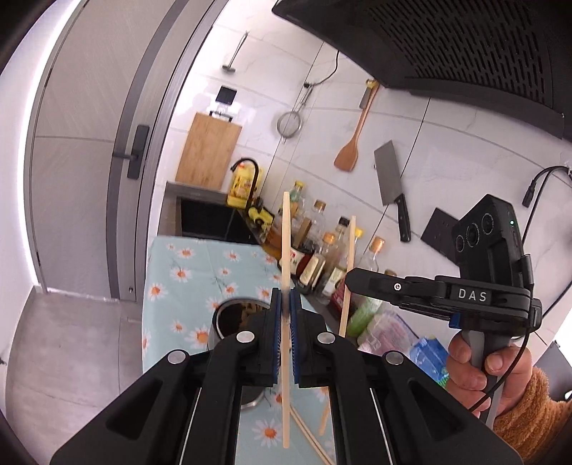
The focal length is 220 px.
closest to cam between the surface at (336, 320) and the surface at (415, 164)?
The surface at (415, 164) is nearer.
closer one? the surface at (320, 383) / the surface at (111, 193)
Pretty sure it's the surface at (320, 383).
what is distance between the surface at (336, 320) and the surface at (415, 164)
~48.9 cm
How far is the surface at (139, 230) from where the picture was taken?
It's roughly 106.5 cm from the lens.
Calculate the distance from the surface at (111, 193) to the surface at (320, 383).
Roughly 129.1 cm.
